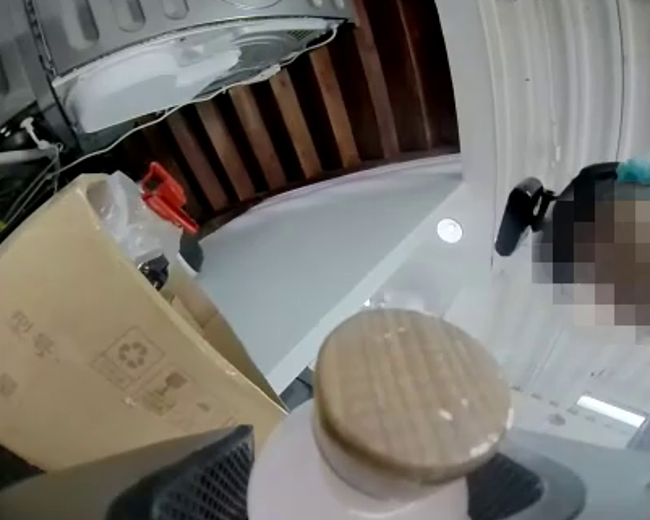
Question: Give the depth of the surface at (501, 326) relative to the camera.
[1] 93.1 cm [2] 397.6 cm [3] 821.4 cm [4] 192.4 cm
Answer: 4

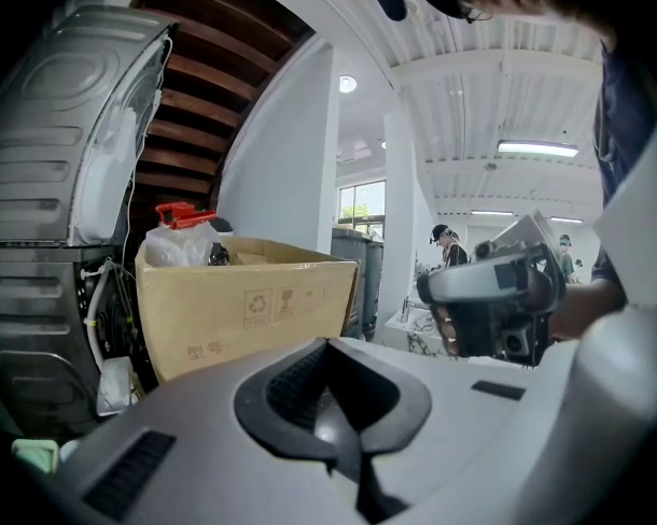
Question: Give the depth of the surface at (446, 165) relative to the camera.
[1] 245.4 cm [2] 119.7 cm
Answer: 1

